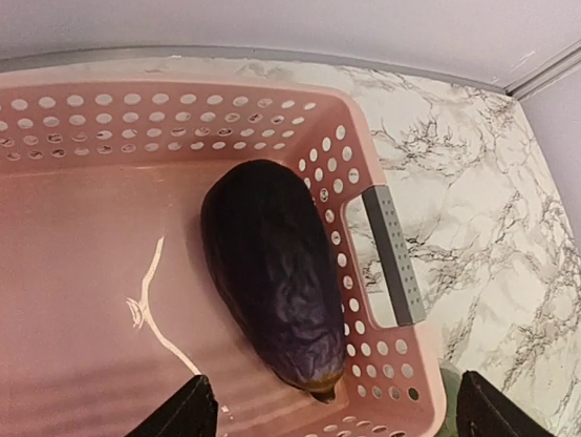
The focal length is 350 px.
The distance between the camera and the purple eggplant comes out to 6.8 inches.
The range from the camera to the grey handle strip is 7.5 inches.
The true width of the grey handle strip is 0.6 inches.
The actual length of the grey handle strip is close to 3.1 inches.
